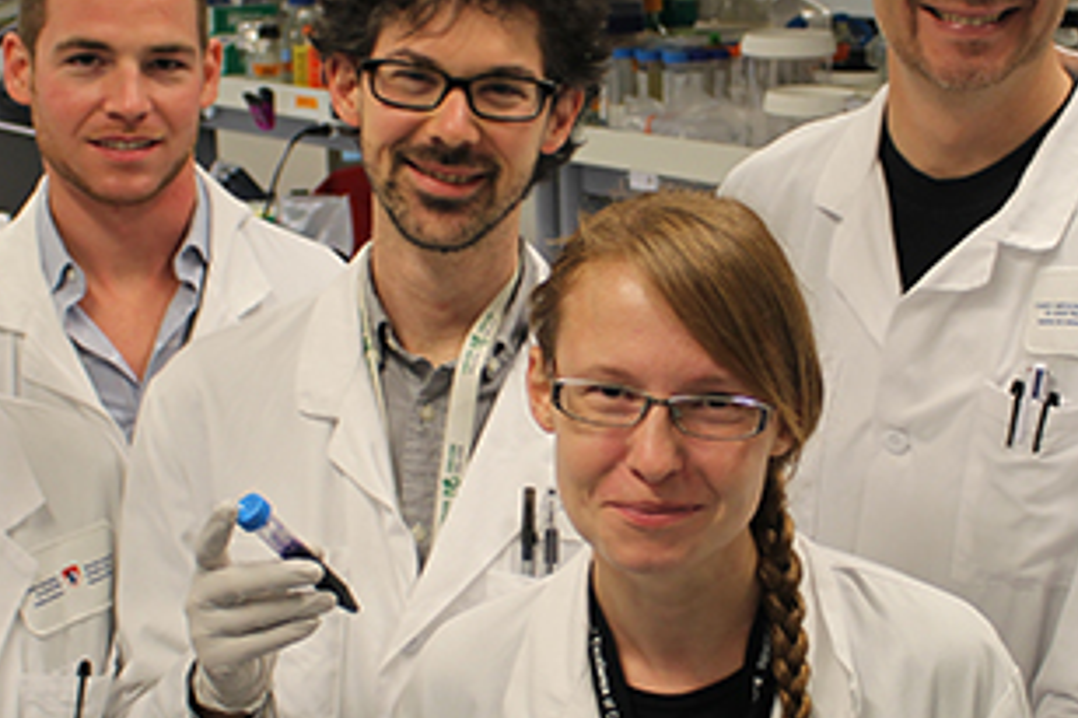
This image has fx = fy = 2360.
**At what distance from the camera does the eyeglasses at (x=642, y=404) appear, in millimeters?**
Its depth is about 1392 mm.

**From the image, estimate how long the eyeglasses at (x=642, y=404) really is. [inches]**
Looks like 5.0 in.

